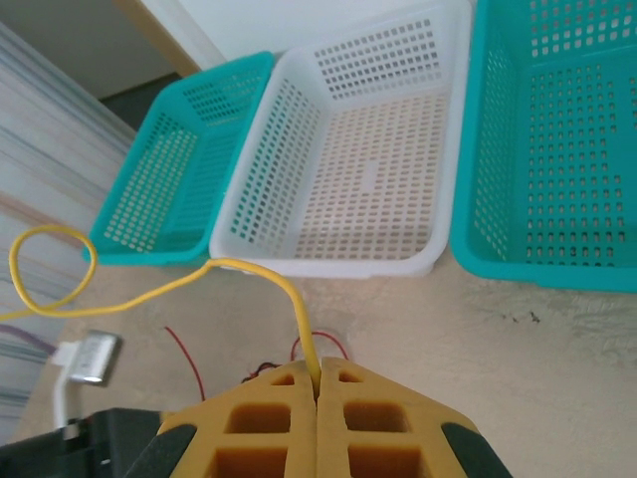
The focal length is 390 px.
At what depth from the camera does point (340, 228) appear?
0.494m

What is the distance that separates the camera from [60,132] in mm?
768

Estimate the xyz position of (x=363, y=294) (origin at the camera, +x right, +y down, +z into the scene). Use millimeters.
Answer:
(54, 65, 445)

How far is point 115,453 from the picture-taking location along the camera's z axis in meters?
0.254

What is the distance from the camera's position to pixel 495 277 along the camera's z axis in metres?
0.282

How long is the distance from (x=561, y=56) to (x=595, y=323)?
1.030 feet

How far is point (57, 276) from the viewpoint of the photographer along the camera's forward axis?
756mm

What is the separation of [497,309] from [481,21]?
294 mm

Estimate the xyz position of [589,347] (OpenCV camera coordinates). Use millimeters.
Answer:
(227, 91, 322)

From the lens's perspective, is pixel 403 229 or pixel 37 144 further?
pixel 37 144

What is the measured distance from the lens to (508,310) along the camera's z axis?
365 millimetres

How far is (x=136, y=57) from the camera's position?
2.827 metres

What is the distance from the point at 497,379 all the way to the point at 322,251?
238 mm

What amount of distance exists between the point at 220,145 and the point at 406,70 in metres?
0.358

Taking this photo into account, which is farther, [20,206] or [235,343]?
[20,206]

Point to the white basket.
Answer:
[328, 261]

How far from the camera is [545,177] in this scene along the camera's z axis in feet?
1.315

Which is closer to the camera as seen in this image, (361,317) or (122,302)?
(361,317)
